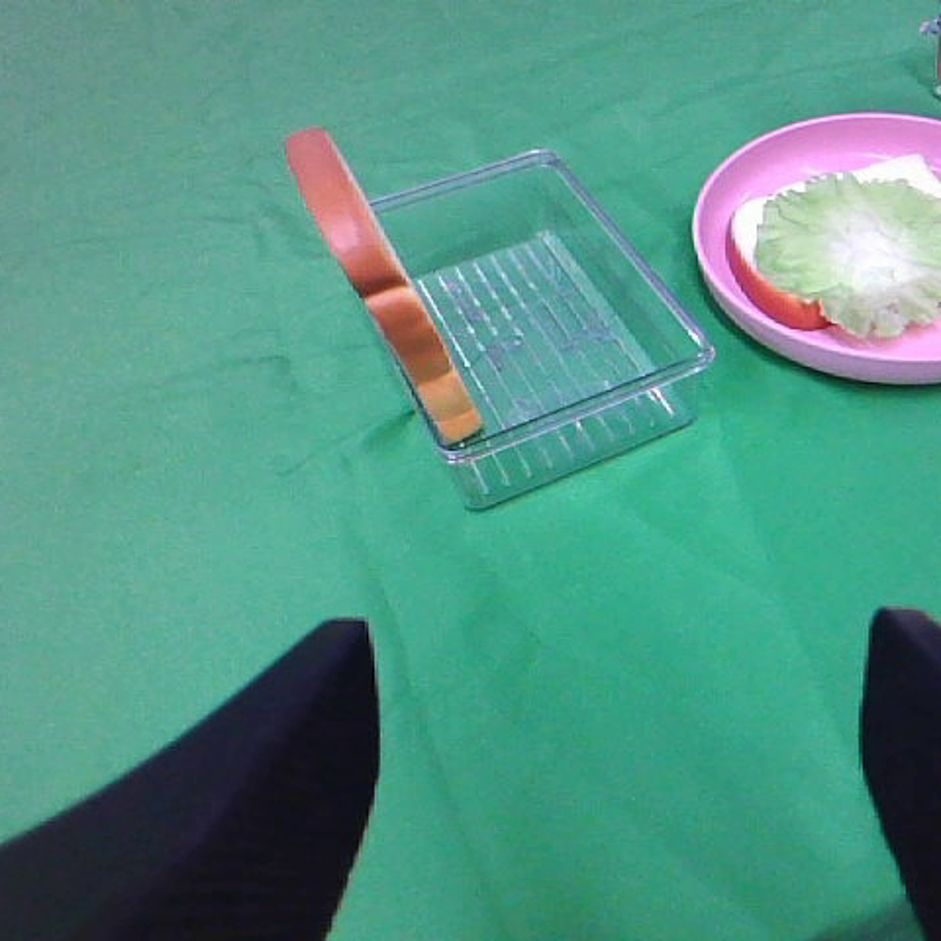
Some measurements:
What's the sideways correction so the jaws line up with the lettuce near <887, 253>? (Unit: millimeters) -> Roughly 148 millimeters to the right.
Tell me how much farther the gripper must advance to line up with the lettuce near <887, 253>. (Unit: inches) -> Roughly 15.9 inches ahead of the tips.
